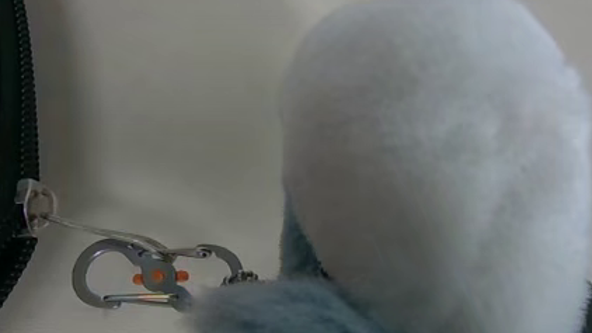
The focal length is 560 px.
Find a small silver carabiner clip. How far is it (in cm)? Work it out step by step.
Position in the image: (159, 277)
Opposite edges: (163, 305), (165, 248)
Apparent span = √((165 − 163)² + (305 − 248)²) = 57 px
Actual span ≈ 1.5 cm
Depth = focal length × actual span ÷ apparent span = 560 × 1.5 ÷ 57 = 14.7 cm
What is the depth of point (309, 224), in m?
0.067
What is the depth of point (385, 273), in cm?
6.1
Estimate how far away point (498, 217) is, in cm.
6.0
